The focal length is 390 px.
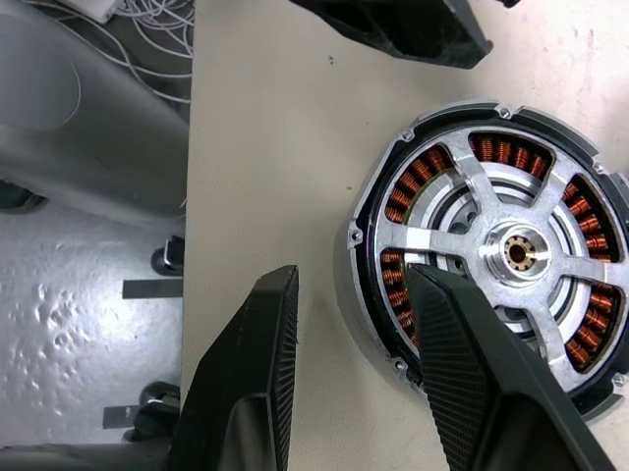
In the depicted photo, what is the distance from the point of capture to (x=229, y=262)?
0.122 metres

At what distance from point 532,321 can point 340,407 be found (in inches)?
2.40

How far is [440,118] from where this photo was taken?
0.118m

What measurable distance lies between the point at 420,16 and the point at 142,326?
0.730 metres

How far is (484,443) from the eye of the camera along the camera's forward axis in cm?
6.0

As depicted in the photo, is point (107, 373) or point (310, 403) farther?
point (107, 373)

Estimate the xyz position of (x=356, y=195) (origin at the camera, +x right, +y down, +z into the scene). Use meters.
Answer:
(0.016, -0.014, 0.135)

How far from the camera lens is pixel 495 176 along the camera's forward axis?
119mm

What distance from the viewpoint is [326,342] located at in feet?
0.400

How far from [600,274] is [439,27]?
0.086 meters

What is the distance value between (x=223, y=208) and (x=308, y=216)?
0.028m

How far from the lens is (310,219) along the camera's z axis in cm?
13.0

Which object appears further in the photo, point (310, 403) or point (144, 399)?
point (144, 399)

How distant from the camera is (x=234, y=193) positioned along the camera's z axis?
127mm

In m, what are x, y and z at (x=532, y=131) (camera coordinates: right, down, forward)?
(0.069, -0.032, 0.120)

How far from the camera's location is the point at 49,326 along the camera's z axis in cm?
68.7

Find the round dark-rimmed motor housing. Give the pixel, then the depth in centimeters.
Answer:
(536,114), 11.9 centimeters
